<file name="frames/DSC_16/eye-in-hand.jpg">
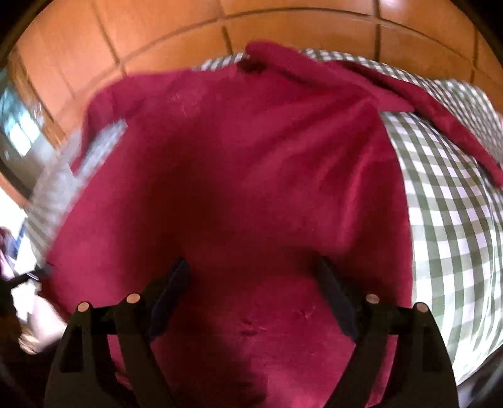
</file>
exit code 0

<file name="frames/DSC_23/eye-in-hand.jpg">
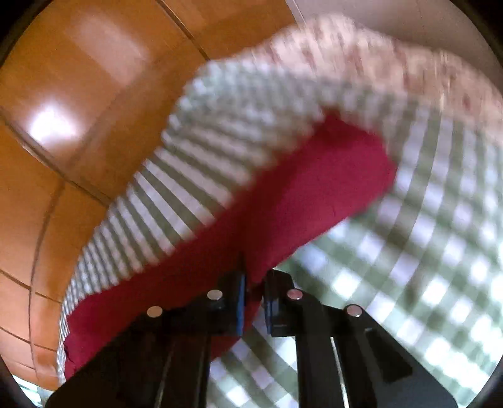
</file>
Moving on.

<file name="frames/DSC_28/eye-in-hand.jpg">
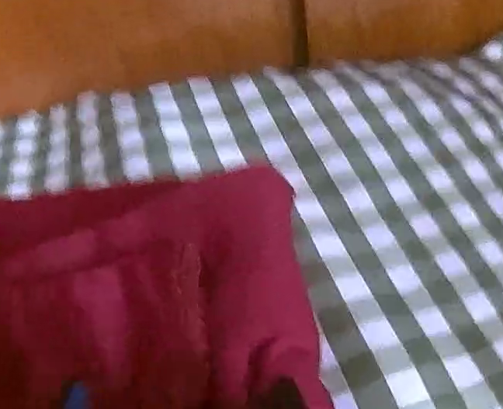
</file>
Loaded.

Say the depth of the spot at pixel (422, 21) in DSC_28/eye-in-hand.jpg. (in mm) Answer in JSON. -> {"value_mm": 421}
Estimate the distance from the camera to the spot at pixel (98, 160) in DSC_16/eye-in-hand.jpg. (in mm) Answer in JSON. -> {"value_mm": 261}
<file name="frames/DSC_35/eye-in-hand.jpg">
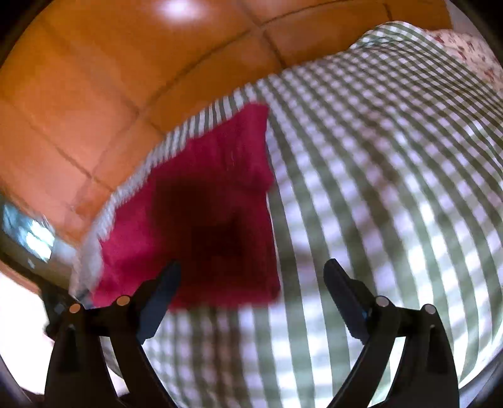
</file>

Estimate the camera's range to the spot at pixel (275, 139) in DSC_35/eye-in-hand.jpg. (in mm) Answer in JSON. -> {"value_mm": 253}
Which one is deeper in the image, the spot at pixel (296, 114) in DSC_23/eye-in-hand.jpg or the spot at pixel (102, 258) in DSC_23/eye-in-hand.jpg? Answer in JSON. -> {"value": "spot at pixel (102, 258) in DSC_23/eye-in-hand.jpg"}
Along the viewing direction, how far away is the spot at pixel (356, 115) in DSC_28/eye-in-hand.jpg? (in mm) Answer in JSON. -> {"value_mm": 307}
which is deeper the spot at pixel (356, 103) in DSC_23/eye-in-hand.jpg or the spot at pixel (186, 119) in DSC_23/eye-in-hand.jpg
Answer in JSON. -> {"value": "spot at pixel (186, 119) in DSC_23/eye-in-hand.jpg"}
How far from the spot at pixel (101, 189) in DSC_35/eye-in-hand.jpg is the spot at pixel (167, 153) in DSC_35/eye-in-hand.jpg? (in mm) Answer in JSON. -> {"value_mm": 504}
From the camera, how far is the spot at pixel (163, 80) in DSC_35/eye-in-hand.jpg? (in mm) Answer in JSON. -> {"value_mm": 390}
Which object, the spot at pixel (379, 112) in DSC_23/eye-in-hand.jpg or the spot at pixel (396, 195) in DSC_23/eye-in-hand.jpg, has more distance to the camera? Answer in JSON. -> {"value": "spot at pixel (379, 112) in DSC_23/eye-in-hand.jpg"}
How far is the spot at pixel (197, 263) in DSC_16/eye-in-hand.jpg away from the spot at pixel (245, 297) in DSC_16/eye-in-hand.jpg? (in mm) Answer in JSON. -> {"value_mm": 37}
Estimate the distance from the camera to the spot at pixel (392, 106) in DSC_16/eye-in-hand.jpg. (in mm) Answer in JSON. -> {"value_mm": 174}
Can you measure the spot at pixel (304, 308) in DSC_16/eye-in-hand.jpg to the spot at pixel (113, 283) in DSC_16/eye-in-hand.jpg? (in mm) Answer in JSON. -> {"value_mm": 135}
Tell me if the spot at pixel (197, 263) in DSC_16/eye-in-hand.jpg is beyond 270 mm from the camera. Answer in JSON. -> {"value": false}
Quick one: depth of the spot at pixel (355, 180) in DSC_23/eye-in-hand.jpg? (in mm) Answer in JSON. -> {"value_mm": 129}
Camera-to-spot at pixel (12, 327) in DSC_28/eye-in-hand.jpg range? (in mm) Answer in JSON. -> {"value_mm": 174}
